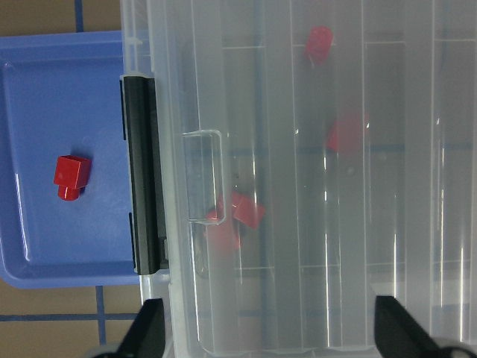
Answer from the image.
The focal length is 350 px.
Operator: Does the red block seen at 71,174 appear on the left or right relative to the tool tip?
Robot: Left
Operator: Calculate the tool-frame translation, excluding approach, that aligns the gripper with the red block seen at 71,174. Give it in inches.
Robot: 9.3 in left / 1.2 in up
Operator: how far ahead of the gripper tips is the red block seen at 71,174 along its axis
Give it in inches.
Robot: About 11.7 in
